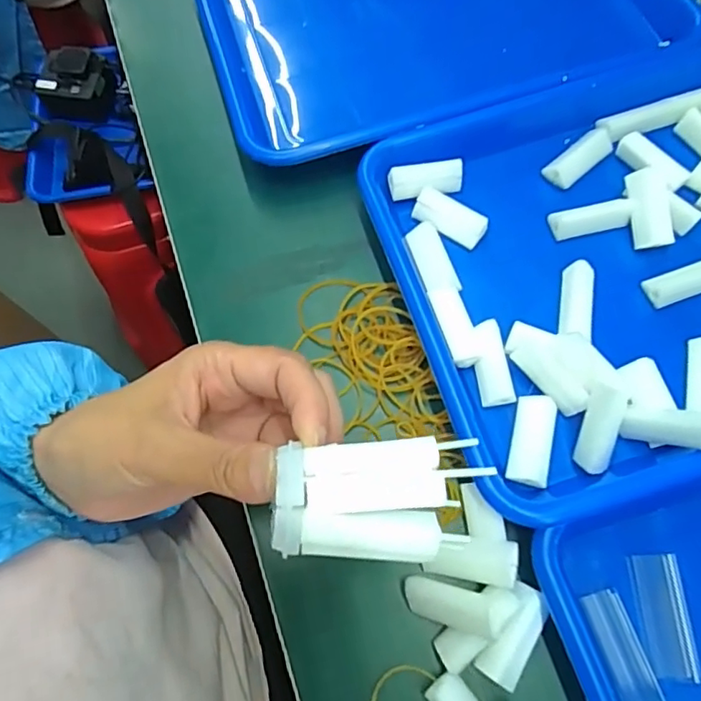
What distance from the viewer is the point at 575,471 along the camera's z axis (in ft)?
0.970

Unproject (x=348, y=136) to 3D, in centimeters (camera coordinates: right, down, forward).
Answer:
(-0.1, -13.6, 35.8)

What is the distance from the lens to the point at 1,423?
0.787 feet

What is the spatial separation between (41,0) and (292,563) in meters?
1.040

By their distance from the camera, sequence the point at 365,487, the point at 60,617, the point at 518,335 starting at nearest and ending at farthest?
the point at 365,487
the point at 60,617
the point at 518,335

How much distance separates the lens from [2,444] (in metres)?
0.237

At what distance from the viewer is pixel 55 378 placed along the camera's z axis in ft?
0.852

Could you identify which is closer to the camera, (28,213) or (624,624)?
(624,624)

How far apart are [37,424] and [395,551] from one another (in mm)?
160

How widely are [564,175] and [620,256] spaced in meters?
0.063

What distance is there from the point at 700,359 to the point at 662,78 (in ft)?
0.640

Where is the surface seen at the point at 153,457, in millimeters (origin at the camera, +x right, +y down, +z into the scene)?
(-73, 40, 207)

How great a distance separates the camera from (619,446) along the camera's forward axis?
300mm

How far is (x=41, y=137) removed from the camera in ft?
2.321

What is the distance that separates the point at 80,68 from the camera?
71.1 cm

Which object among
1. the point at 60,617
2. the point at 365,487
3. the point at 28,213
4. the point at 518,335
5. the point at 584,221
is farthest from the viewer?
the point at 28,213

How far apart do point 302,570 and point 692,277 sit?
0.927 feet

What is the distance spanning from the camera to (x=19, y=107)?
3.321 ft

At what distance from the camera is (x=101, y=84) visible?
0.725 metres

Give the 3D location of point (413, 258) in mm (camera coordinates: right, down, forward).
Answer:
(38, -55, 339)

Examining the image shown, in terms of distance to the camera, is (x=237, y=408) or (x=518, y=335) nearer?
(x=237, y=408)

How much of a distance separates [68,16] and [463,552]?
1.567 metres

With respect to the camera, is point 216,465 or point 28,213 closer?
point 216,465
